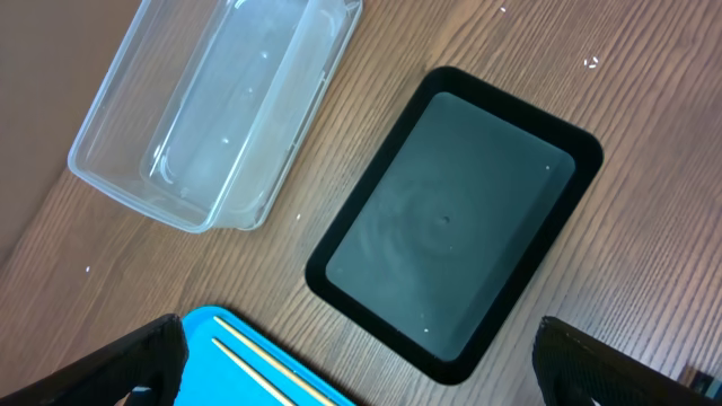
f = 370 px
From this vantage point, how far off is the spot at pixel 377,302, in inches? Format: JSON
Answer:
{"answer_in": 15.4}
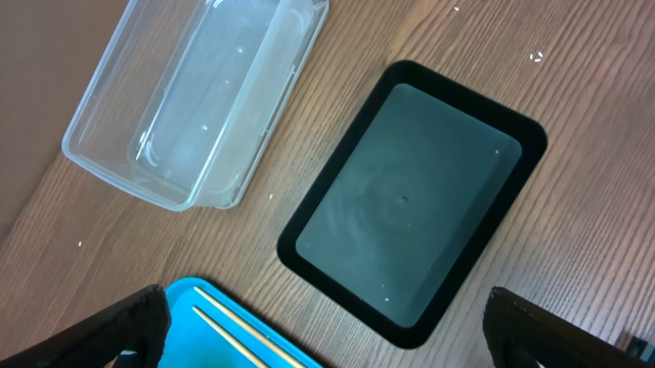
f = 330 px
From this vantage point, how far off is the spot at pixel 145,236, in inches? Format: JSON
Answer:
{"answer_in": 17.8}
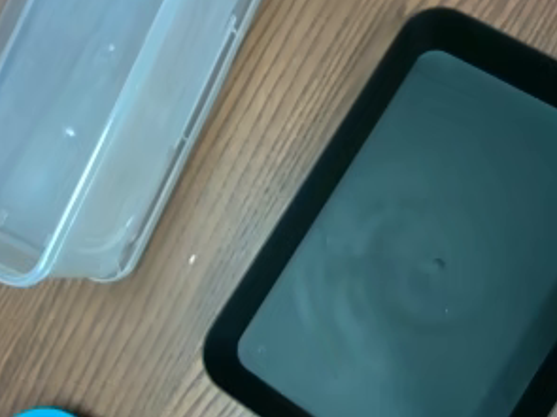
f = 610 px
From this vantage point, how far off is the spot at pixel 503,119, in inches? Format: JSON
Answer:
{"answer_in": 15.4}
